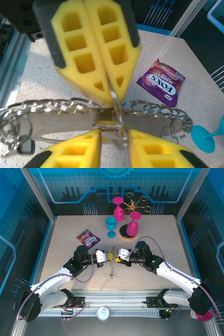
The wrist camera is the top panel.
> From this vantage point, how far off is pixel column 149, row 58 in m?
approximately 0.537m
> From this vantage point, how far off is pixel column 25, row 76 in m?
approximately 0.333m
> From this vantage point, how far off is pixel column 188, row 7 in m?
approximately 0.674m
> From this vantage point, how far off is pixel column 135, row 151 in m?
approximately 0.063m
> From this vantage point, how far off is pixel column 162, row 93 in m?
approximately 0.417m
